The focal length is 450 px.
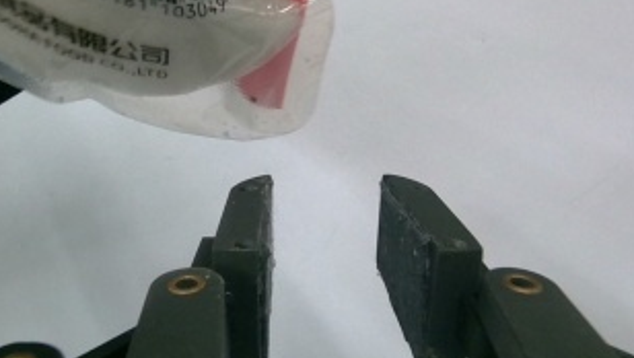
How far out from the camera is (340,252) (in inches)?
7.73

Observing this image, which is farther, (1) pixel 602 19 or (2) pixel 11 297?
(1) pixel 602 19

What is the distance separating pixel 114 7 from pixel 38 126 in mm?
297

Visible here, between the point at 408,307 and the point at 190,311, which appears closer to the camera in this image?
the point at 190,311

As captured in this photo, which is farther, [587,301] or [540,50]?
[540,50]

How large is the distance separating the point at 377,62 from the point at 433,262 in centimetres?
21.7

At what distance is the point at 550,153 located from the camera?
0.20m

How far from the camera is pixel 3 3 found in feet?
0.25

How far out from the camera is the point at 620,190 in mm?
186

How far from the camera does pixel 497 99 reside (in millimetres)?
233

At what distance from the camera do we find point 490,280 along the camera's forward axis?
0.07 metres

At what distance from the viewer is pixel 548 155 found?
20.4cm

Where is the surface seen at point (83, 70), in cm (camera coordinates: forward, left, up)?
(8.6, 4.6, 2.1)

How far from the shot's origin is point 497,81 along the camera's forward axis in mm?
242

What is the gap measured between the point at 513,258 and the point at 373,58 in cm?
15.2

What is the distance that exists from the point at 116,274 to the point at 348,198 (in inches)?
4.80

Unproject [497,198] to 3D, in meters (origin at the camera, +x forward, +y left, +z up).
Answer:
(0.196, -0.077, -0.009)

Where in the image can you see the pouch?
(122, 38)
